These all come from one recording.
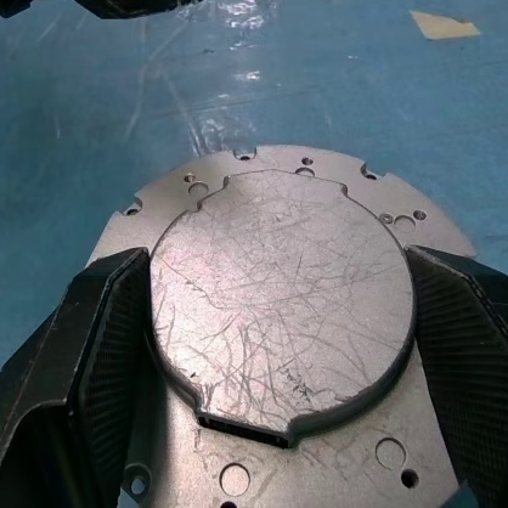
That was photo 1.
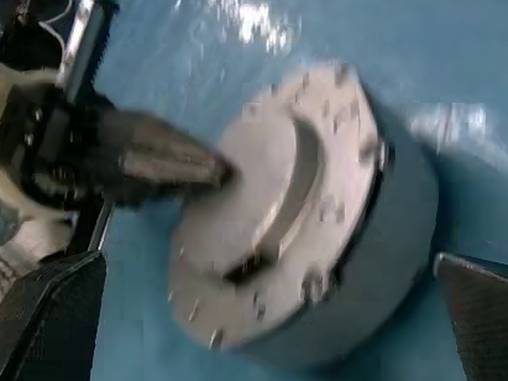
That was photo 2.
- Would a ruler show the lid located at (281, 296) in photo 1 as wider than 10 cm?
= No.
